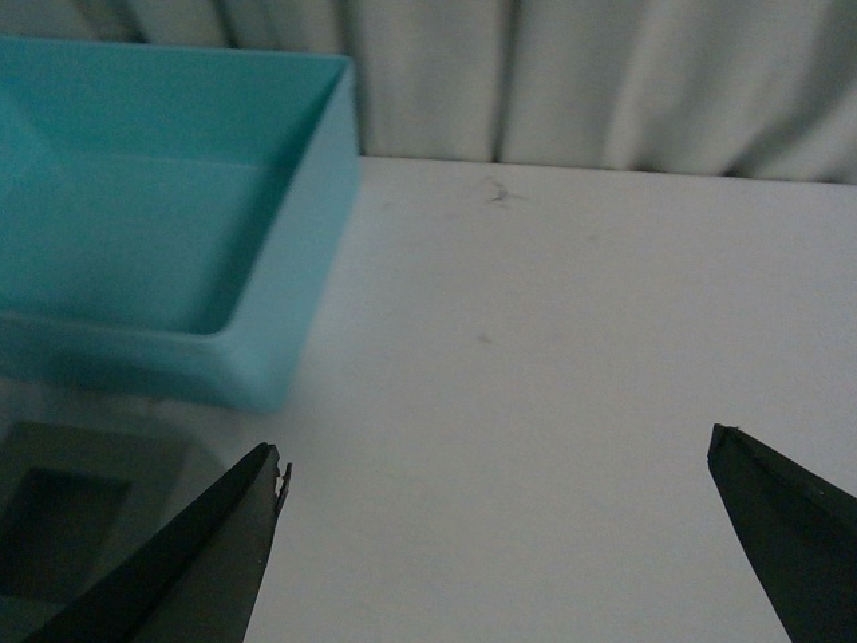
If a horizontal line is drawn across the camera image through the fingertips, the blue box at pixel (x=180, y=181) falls above it.
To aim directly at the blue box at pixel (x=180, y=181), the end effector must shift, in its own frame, down.
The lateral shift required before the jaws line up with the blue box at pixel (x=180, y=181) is 0.224 m to the left.
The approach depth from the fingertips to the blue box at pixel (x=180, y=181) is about 0.381 m.
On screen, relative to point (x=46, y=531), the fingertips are higher.
